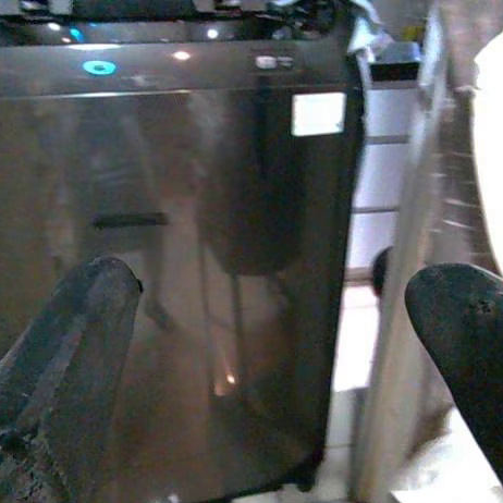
**How wide must the gripper open to fit around the white label seen at (319, 113)? In millimeters, please.**
61 millimeters

**What's the depth of the white label seen at (319, 113) in this frame? In millimeters, please.**
508 millimeters

**What's the camera depth reading for the blue light seen at (98, 68)? In millimeters, please.**
455 millimeters

**Compute the norm of the vector from the white label seen at (319, 113) to the blue light seen at (98, 68). In millimeters, please.**
247 millimeters

